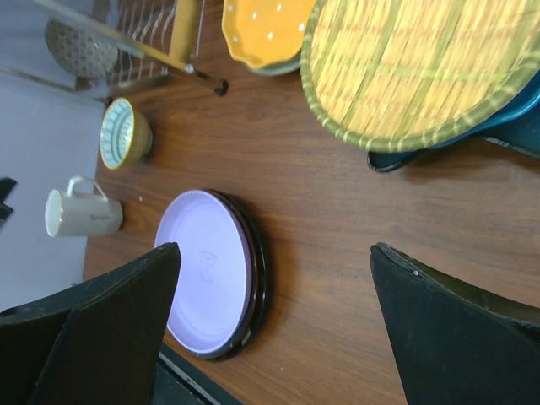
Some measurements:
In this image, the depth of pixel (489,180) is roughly 0.258 metres.
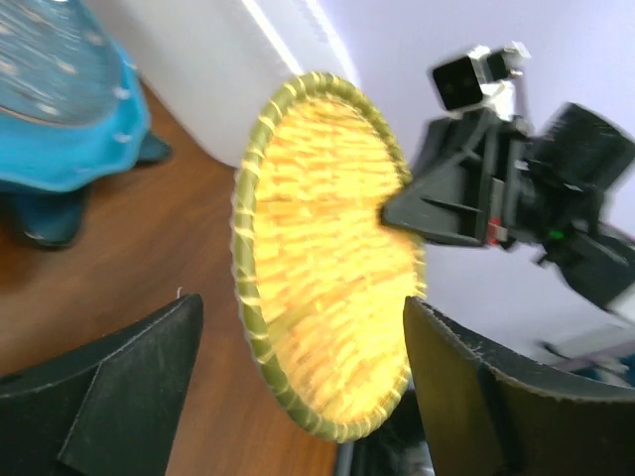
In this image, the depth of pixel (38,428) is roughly 0.062 metres.
